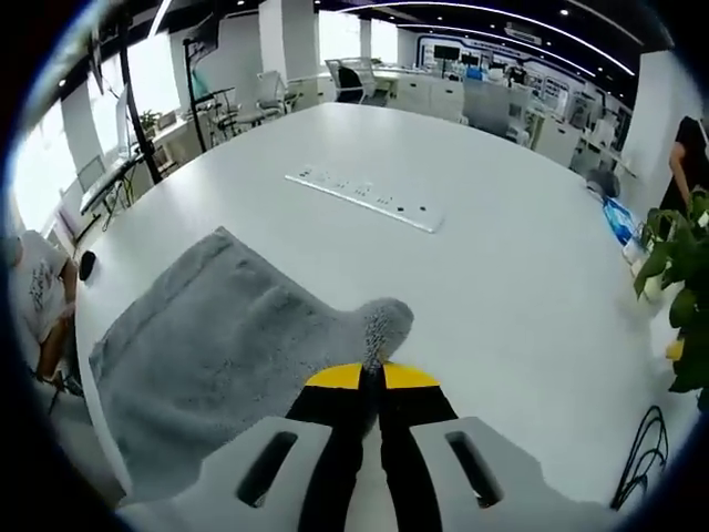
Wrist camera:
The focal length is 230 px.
The point at (388, 104) vs the point at (394, 283): is the first one farther from the camera?
Yes.

The point at (516, 339) vs the point at (387, 77): is the first one farther from the camera?
No.

The point at (360, 154) vs the point at (382, 190): is the first one farther from the camera?
Yes.

what depth is the point at (278, 157) at
Use cm. Digits only.
47.1

